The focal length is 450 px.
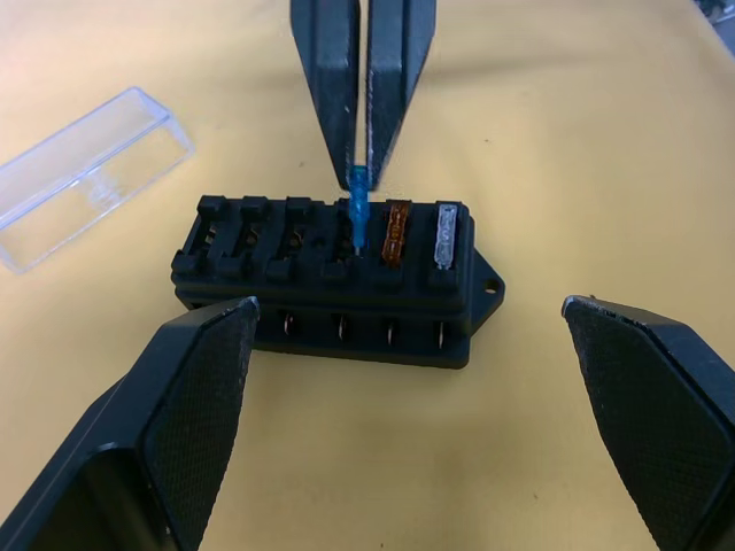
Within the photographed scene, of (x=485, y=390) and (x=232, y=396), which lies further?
(x=485, y=390)

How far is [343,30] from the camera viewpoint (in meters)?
0.107

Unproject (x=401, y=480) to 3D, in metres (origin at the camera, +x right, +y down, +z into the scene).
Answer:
(0.011, 0.058, 0.121)

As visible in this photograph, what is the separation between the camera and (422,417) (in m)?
0.130

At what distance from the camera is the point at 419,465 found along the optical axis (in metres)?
0.122

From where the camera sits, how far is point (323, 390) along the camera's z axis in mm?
138

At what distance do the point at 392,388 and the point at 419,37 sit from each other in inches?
3.78

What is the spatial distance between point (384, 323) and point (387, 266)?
1.9 centimetres

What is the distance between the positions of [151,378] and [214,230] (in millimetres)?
91

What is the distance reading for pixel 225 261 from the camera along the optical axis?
0.135 metres

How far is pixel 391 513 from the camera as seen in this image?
117 mm

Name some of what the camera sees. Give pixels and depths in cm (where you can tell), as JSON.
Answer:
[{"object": "clear cover", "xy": [86, 171]}, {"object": "black fuse box", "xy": [332, 294], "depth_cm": 12.7}, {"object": "orange-brown fuse", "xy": [397, 229], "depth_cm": 12.8}, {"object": "grey fuse", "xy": [448, 235], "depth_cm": 12.5}]

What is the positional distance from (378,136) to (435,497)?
0.095 m

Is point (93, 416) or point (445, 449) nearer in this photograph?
point (93, 416)

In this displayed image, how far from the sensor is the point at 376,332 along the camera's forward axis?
13.5 centimetres

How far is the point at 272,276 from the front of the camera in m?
0.129

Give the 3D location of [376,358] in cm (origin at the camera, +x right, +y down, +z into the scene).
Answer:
(0.4, 2.8, 13.8)

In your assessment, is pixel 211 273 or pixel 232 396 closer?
pixel 232 396
